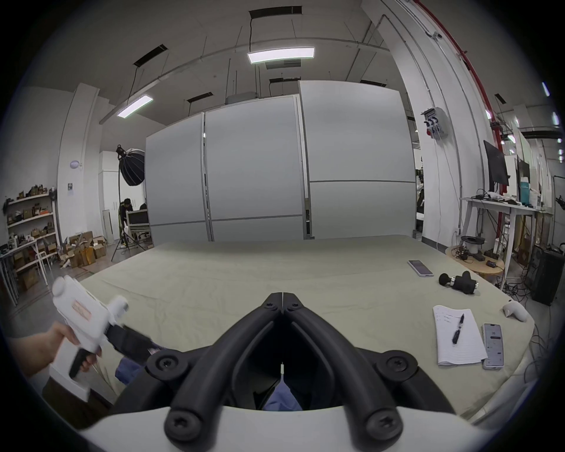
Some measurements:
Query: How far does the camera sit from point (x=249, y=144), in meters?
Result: Somewhere near 1.481m.
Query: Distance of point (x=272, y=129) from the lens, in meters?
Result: I'd estimate 1.436m.
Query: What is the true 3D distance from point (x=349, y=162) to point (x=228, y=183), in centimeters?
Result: I get 118.6cm.
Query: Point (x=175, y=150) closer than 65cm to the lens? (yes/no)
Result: No.
